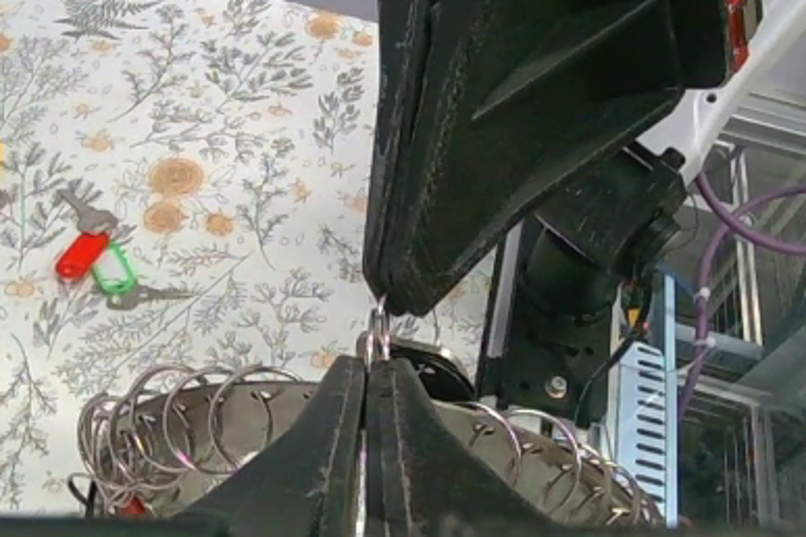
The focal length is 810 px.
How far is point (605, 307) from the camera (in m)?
0.55
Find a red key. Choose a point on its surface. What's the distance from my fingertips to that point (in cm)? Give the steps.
Where the fingertips would meet: pixel (361, 376), depth ≈ 14.9 cm
Red key: pixel (78, 259), depth ≈ 53.3 cm
Ahead = object depth - fingertip depth = 53.3 - 14.9 = 38.4 cm
Right of the fingertips ≈ -19.7 cm
Down from the fingertips ≈ -2.9 cm
Distance = sqrt(ahead^2 + right^2 + down^2) = sqrt(38.4^2 + (-19.7)^2 + (-2.9)^2) = 43.3 cm
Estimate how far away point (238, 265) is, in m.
0.56
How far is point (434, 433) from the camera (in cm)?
10.3
